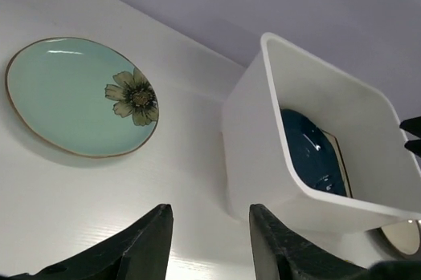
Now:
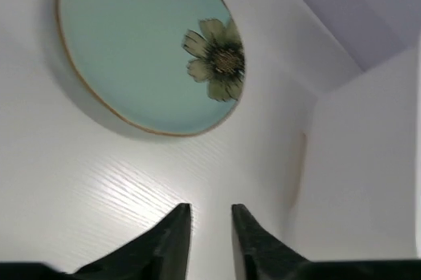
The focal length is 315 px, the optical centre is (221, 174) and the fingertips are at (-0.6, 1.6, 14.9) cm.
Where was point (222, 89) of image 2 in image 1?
[144, 117]
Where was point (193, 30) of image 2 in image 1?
[110, 83]
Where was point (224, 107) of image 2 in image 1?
[148, 128]
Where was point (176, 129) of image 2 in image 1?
[116, 151]
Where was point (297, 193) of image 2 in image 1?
[228, 176]
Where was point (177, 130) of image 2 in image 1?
[117, 151]
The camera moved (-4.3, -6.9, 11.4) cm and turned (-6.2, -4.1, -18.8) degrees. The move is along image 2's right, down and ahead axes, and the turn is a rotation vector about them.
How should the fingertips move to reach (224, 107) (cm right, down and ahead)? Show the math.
Same point in image 1: (148, 128)
Lens distortion: small
Corrected for the turn = (148, 128) rotated by (6.2, 4.1, 18.8) degrees = (194, 76)
Parallax in y = 76 − 107 = -31 px
Pixels from centre = 76 − 174 = -98 px
Depth = (focal length × move down − pixels from centre × move ahead) ÷ parallax = (315 × (-6.9) − (-98) × 11.4) ÷ (-31) = (-2173.5 − (-1117.2)) ÷ (-31) = -1056.3 ÷ (-31) = 34.1 cm
Right of the camera = (x − centre x) × depth ÷ focal length = (224 − 221) × 34.1 ÷ 315 = 0.3 cm
Down from the camera = (y − centre y) × depth ÷ focal length = (107 − 174) × 34.1 ÷ 315 = -7.3 cm
Offset = (right, down, depth) − fingertips = (0.3, -7.3, 34.1) − (-0.6, 1.6, 14.9) = (0.9, -8.9, 19.2) cm
Would the fingertips close on that exact spot? no
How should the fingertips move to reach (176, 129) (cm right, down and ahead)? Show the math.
Same point in image 1: (116, 151)
Lens distortion: small
Corrected for the turn = (116, 151) rotated by (6.2, 4.1, 18.8) degrees = (157, 89)
Parallax in y = 89 − 129 = -40 px
Pixels from centre = 89 − 174 = -85 px
Depth = (focal length × move down − pixels from centre × move ahead) ÷ parallax = (315 × (-6.9) − (-85) × 11.4) ÷ (-40) = (-2173.5 − (-969)) ÷ (-40) = -1204.5 ÷ (-40) = 30.1 cm
Right of the camera = (x − centre x) × depth ÷ focal length = (176 − 221) × 30.1 ÷ 315 = -4.3 cm
Down from the camera = (y − centre y) × depth ÷ focal length = (129 − 174) × 30.1 ÷ 315 = -4.3 cm
Offset = (right, down, depth) − fingertips = (-4.3, -4.3, 30.1) − (-0.6, 1.6, 14.9) = (-3.7, -5.9, 15.2) cm
Would the fingertips close on that exact spot? no
